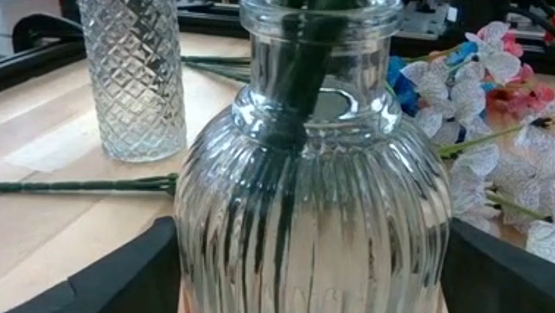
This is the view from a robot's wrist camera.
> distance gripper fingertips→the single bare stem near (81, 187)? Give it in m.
0.189 m
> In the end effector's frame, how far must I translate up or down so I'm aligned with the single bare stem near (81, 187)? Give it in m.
0.049 m down
